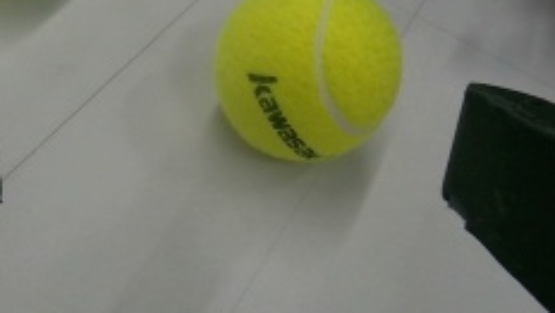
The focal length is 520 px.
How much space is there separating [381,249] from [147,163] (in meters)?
0.093

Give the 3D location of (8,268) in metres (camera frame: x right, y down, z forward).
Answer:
(-0.087, 0.037, 0.156)

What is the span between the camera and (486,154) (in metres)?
0.093

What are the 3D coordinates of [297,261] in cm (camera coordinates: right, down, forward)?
(0.6, 3.7, 18.9)

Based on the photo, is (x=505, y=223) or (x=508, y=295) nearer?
(x=505, y=223)

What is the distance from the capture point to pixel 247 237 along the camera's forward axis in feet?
0.617

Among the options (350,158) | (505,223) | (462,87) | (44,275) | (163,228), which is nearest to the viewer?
(505,223)

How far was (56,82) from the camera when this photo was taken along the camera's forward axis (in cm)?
20.0

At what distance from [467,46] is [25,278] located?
9.40 inches

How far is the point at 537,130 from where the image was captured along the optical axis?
84 millimetres

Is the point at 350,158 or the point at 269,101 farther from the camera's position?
the point at 350,158

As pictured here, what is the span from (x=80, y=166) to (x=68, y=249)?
0.109ft

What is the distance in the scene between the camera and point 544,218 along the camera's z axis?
0.084 metres

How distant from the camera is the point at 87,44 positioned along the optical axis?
21.5 centimetres

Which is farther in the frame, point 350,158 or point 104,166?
point 350,158

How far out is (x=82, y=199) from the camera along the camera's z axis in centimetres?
17.6

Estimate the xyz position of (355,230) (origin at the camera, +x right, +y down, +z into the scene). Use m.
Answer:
(0.028, 0.028, 0.203)

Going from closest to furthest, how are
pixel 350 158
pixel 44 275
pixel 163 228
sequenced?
pixel 44 275 < pixel 163 228 < pixel 350 158

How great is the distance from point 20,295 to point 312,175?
116mm

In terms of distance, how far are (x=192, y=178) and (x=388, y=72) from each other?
0.257 feet

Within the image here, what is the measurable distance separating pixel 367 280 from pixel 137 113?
4.22 inches

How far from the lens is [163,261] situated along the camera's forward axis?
173 mm

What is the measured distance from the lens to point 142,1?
239 millimetres
